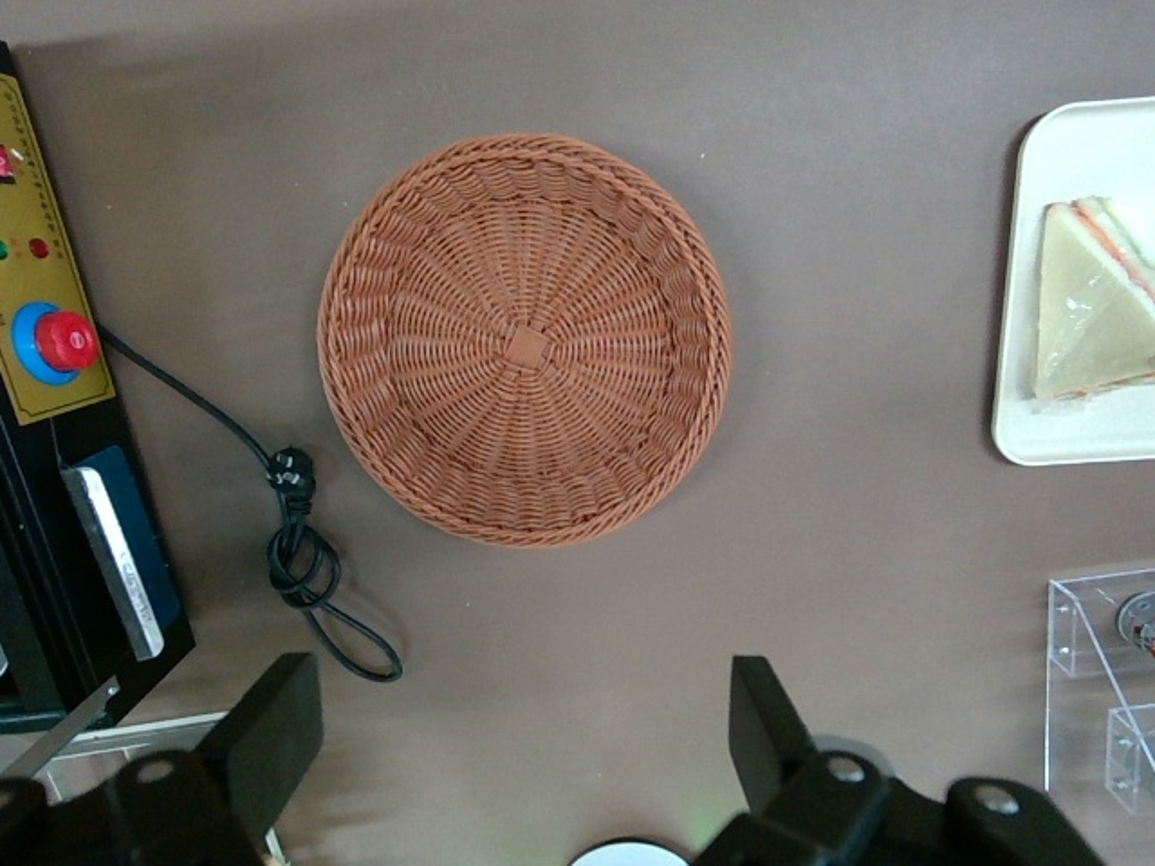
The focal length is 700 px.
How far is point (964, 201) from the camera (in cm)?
51.2
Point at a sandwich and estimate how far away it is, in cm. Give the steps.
Position in the image: (1090, 309)
Opposite edges: (1093, 195), (1093, 392)
Span in the image = 392 - 195 = 197 px
Real span ≈ 14.4 cm
Distance = focal length * real span / span in the image = 700 * 14.4 / 197 = 51.2 cm
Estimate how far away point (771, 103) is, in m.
0.50
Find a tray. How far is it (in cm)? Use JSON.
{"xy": [1065, 442], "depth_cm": 55.6}
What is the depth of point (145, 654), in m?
0.51
